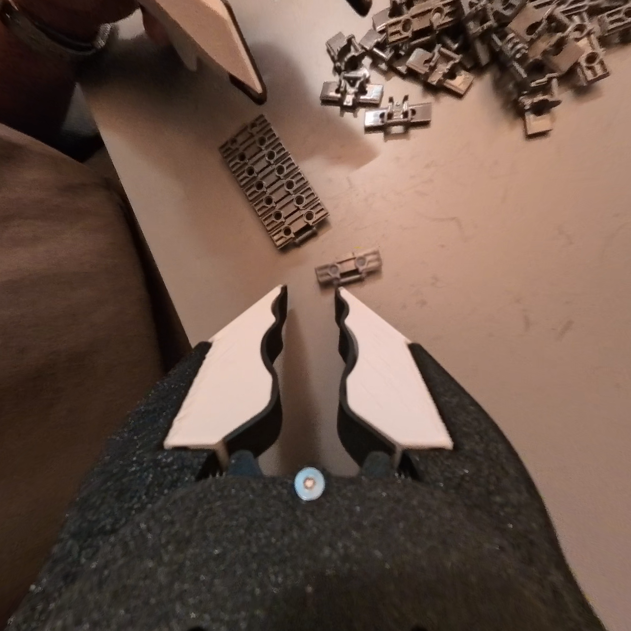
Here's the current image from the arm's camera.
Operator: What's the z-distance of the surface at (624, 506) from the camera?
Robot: Estimated at 12.4cm.
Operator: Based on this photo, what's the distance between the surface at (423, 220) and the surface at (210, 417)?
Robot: I'd say 14.7cm.
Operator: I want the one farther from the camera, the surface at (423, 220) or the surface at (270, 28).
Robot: That's the surface at (270, 28).
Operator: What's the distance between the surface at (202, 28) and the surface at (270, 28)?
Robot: 12.1cm
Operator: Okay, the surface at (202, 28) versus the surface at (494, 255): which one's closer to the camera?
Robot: The surface at (202, 28) is closer to the camera.
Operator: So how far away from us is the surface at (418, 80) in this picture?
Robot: Somewhere near 15.8cm.
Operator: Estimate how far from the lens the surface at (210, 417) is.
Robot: Its depth is about 6.9cm.
